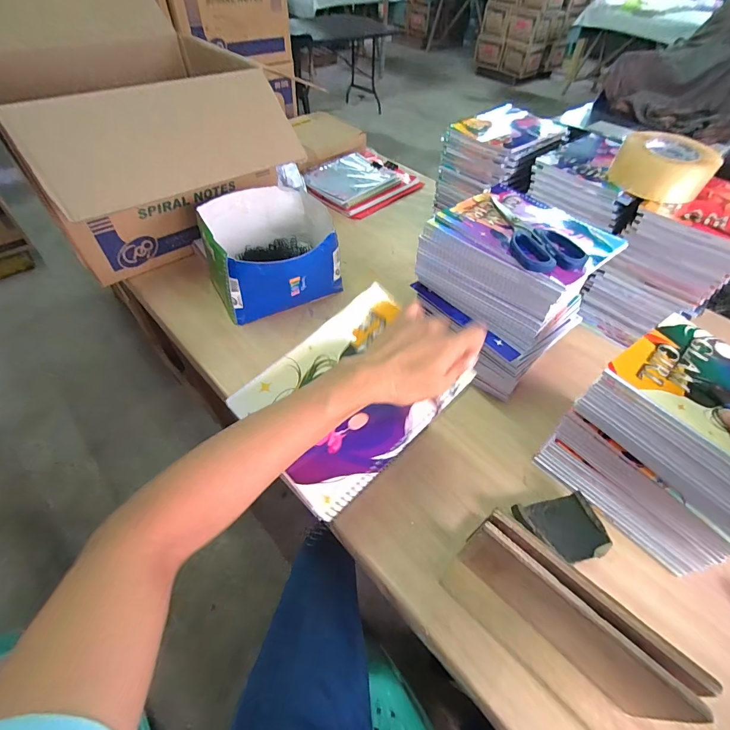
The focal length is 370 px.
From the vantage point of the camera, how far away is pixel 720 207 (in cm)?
56.5

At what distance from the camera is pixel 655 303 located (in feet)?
2.051

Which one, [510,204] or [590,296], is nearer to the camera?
[510,204]

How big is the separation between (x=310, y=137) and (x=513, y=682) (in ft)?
4.274

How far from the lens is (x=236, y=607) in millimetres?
1172

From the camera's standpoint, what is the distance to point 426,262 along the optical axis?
53.7 cm

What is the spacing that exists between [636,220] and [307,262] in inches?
20.51

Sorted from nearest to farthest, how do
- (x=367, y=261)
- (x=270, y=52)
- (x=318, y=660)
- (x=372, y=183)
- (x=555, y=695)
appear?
(x=555, y=695)
(x=318, y=660)
(x=367, y=261)
(x=372, y=183)
(x=270, y=52)

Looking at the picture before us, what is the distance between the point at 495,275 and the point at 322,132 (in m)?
0.963

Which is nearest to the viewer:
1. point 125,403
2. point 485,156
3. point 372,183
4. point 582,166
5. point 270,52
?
point 582,166

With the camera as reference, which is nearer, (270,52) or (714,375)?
(714,375)

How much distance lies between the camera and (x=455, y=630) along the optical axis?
0.385 meters

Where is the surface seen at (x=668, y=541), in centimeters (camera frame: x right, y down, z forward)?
(35.6, 20.7, 42.9)

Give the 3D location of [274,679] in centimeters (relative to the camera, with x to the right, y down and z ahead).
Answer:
(-12.0, 41.6, 48.6)

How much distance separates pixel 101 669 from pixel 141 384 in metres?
1.832

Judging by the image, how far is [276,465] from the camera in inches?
11.98

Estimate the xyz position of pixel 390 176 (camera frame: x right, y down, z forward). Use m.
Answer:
(0.074, -0.540, 1.049)

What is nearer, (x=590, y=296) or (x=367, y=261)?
(x=590, y=296)

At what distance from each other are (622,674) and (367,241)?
827mm

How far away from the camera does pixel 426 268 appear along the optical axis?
545mm

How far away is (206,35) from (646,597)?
5.341ft

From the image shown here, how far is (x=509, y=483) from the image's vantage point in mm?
504

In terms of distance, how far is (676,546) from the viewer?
1.397ft
